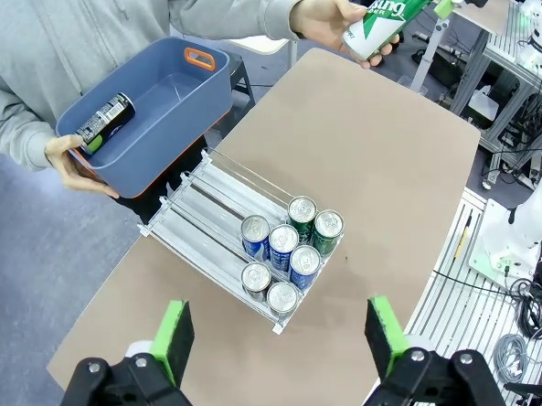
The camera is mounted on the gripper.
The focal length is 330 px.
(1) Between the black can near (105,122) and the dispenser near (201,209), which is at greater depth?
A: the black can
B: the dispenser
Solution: B
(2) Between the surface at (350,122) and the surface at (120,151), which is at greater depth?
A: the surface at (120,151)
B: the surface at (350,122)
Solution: B
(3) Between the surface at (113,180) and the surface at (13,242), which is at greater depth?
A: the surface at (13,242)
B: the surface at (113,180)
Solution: A
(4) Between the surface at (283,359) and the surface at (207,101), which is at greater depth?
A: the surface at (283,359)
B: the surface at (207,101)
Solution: A
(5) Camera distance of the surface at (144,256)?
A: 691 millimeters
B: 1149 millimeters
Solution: A
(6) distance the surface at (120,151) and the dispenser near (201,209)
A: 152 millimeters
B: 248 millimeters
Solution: B
